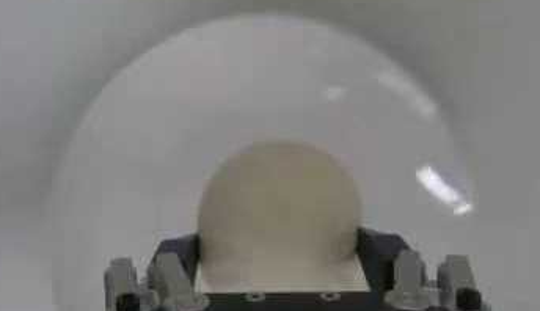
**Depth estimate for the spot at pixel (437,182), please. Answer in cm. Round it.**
40 centimeters

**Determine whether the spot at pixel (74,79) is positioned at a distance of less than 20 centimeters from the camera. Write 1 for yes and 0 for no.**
0

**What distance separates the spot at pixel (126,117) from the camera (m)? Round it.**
0.34 meters

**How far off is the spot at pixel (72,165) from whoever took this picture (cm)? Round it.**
33 centimeters

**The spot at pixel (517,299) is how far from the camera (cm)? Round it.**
44 centimeters

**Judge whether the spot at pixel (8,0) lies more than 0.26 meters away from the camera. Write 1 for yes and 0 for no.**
1

